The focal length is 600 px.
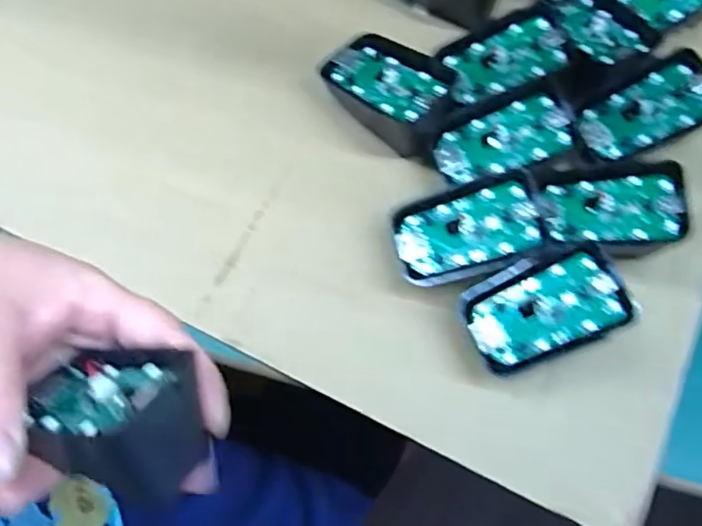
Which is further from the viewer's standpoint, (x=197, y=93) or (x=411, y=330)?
(x=197, y=93)

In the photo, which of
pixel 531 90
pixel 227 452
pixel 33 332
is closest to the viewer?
pixel 33 332

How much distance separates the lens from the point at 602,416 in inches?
11.22

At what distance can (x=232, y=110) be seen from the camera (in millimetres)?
338

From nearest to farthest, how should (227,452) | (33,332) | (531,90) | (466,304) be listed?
(33,332)
(466,304)
(531,90)
(227,452)

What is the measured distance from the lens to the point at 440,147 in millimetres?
313

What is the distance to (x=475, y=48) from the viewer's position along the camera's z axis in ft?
1.079

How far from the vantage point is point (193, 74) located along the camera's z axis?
1.119 feet

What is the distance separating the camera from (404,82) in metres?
0.314

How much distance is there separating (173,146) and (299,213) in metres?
0.079

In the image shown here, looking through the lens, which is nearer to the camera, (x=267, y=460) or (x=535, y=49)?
(x=535, y=49)

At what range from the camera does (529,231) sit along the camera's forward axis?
0.282 meters

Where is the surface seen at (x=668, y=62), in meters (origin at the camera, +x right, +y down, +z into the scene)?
(0.165, -0.104, 0.314)

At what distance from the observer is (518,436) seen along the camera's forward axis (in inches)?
11.05

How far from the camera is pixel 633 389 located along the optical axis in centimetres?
28.9

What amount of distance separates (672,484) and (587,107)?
193 mm

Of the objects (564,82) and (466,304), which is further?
(564,82)

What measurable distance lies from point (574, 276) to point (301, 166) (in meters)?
0.151

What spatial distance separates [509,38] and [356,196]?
0.389 ft

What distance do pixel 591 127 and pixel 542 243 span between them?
0.275 ft

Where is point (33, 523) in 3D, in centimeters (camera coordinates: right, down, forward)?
(-15.5, 12.7, 29.4)

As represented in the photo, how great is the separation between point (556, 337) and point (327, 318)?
10.8 cm

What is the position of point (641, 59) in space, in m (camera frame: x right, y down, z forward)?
(0.151, -0.106, 0.315)
